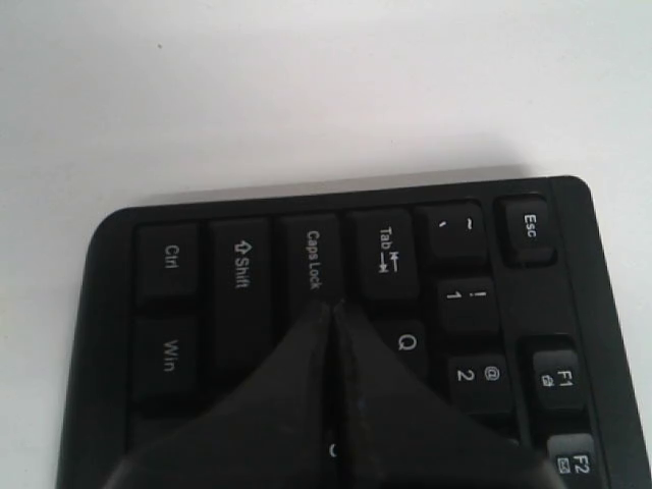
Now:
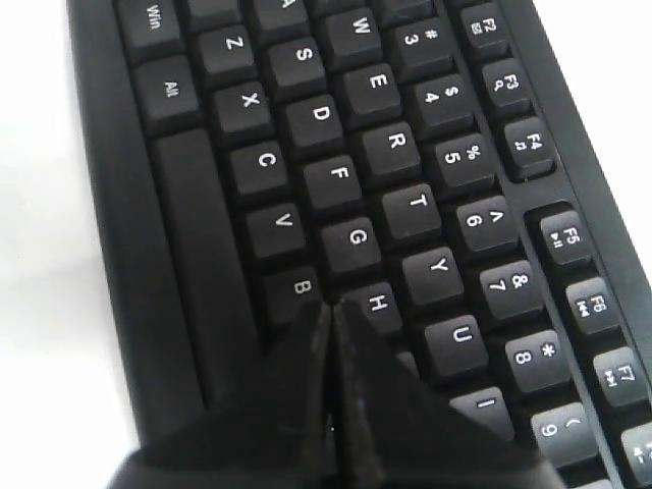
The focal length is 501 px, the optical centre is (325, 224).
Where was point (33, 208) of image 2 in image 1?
out of view
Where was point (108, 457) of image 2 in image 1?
out of view
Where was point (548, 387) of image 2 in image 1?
out of view
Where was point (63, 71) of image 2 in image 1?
[61, 358]
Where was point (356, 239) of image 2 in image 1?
out of view
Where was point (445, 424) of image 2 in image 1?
on the gripper
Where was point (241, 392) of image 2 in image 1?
on the gripper
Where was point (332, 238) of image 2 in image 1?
out of view
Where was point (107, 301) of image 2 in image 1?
out of view
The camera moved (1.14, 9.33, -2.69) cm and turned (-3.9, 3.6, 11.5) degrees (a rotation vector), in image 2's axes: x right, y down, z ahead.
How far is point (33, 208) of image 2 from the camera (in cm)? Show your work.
In image 1: out of view, so can't triangulate
Depth by eye ≈ 15.7 cm
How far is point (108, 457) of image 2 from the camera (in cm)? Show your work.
In image 1: out of view, so can't triangulate
Depth by eye ≈ 14.4 cm
